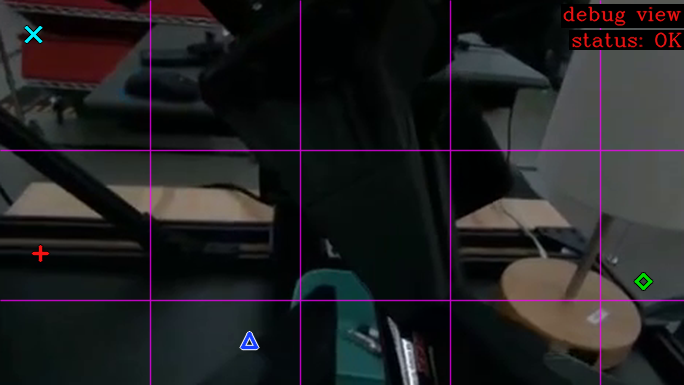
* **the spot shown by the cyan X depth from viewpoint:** 237.7 cm
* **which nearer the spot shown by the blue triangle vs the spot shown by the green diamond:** the spot shown by the blue triangle
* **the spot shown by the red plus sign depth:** 50.2 cm
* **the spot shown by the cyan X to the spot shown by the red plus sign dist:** 239.1 cm
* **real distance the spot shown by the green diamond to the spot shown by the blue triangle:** 218.8 cm
